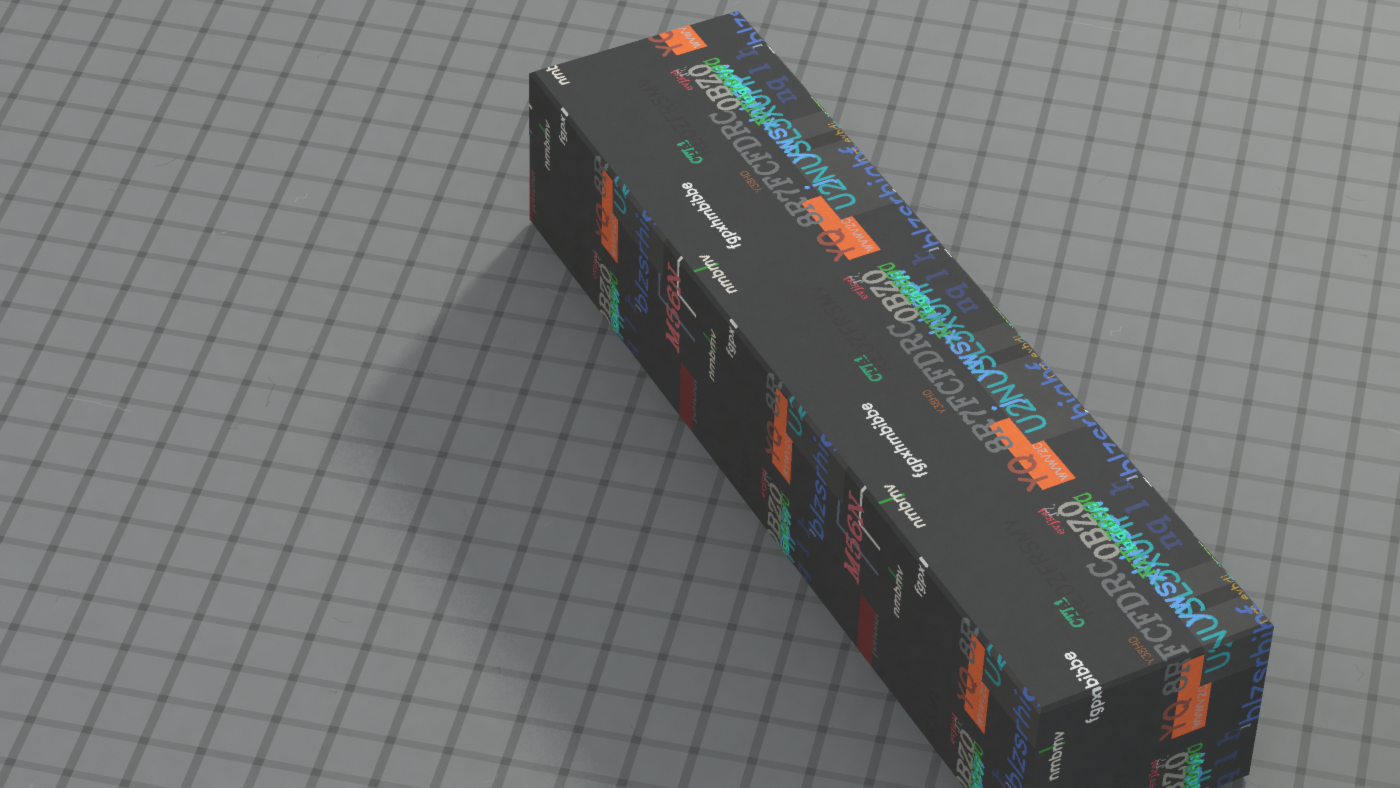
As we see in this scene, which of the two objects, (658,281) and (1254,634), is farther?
(658,281)

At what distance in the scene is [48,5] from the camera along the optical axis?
0.927 m

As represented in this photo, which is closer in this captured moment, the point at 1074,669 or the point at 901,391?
the point at 1074,669

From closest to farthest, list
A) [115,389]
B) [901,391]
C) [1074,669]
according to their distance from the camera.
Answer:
[1074,669] < [901,391] < [115,389]

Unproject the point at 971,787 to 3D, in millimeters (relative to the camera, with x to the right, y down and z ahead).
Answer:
(49, 72, 754)

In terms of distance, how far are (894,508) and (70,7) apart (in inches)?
10.58

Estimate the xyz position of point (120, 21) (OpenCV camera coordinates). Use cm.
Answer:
(-12.9, -8.3, 92.3)

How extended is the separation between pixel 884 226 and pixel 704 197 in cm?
3.6

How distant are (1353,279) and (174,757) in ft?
0.895

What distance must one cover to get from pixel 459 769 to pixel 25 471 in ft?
0.386

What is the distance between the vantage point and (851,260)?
0.806 m

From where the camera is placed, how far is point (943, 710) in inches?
29.73

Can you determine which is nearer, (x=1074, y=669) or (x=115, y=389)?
(x=1074, y=669)

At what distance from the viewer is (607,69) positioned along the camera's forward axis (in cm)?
84.9

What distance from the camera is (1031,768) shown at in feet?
2.388

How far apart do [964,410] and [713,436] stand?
0.063 metres

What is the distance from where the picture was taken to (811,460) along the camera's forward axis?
77.6 centimetres

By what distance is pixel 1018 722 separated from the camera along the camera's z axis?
727 mm

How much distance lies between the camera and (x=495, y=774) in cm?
75.8

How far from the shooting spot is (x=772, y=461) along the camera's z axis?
0.793 m

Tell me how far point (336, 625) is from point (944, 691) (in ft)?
0.388

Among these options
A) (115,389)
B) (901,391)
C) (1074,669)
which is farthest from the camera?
(115,389)

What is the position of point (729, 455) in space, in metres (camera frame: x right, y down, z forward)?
(0.006, 0.012, 0.812)
